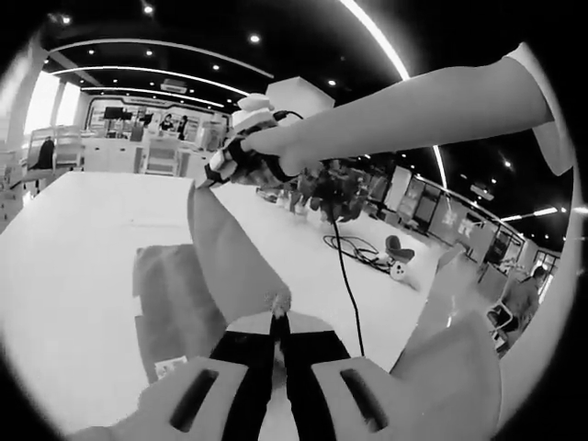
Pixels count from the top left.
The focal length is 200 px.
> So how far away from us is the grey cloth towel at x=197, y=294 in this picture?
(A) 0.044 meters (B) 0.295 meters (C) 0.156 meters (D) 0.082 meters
B
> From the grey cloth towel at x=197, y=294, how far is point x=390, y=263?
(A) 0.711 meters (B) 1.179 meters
A
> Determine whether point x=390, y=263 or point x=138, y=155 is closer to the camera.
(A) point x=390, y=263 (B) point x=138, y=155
A
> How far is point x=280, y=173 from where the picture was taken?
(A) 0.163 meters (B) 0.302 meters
B
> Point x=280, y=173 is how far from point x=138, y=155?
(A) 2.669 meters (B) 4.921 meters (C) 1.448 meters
A
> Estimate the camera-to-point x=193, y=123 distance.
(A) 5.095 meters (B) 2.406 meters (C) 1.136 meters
A
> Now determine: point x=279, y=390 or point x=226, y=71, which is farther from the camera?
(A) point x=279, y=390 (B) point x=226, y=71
B
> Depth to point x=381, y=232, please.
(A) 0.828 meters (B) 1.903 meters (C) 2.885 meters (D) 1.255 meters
D
